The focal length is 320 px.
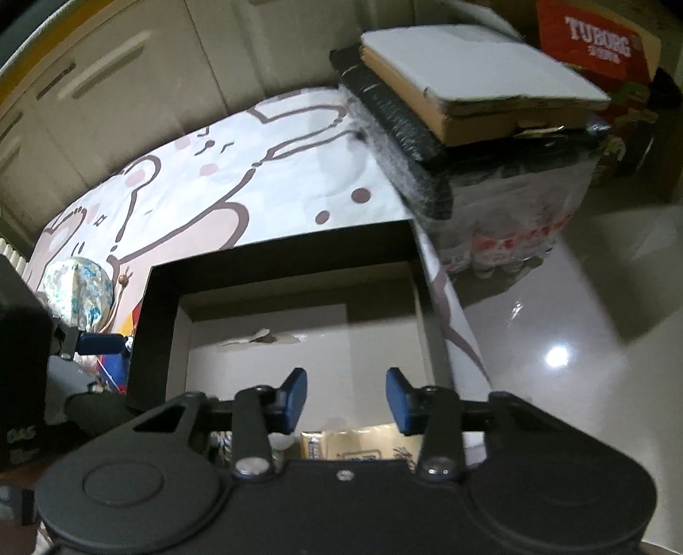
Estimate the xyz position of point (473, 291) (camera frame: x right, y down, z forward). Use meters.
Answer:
(0.176, -0.006, 0.424)

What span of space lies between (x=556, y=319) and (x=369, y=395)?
1.086 feet

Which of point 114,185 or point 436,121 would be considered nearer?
point 436,121

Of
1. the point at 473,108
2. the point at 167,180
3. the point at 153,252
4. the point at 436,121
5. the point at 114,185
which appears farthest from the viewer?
the point at 114,185

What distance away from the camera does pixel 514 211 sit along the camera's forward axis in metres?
0.28

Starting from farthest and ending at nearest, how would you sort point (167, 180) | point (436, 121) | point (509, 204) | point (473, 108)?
1. point (167, 180)
2. point (509, 204)
3. point (436, 121)
4. point (473, 108)

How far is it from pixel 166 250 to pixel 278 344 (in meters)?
0.20

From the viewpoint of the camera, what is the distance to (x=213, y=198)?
349 millimetres

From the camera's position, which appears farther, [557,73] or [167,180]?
[167,180]

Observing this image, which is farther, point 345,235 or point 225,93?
point 225,93

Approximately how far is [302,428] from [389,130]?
0.26 metres

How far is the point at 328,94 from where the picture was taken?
441 mm

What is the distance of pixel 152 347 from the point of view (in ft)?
0.65

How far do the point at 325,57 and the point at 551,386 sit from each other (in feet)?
1.99

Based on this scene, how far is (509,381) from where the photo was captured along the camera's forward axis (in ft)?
1.17

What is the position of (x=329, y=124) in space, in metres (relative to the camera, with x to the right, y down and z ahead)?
(-0.026, -0.237, 0.394)

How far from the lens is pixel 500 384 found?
14.10 inches

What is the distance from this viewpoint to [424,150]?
23.0 centimetres

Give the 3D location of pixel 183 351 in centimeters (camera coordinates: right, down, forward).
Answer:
(-13.9, 4.6, 23.8)

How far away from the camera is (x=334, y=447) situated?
17.1 cm

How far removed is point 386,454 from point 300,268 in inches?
5.57

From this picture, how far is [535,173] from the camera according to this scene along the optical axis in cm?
23.5

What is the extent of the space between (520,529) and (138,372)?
0.725 feet
